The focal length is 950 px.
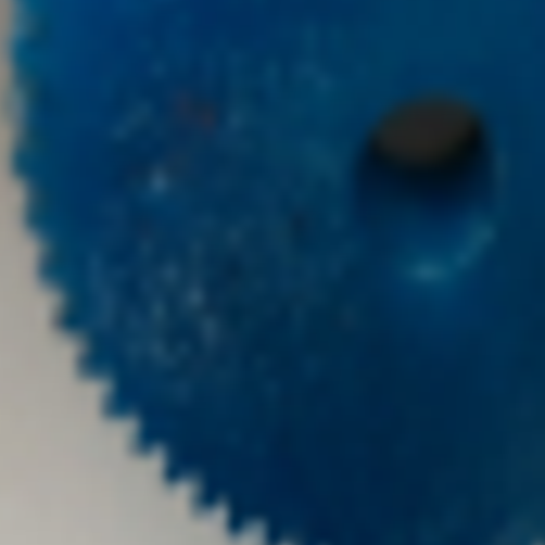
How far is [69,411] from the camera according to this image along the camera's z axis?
28.2cm

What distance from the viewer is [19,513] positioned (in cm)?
30.4

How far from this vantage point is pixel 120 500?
0.291 metres

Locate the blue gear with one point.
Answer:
(411, 133)

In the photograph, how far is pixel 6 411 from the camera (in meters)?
0.287
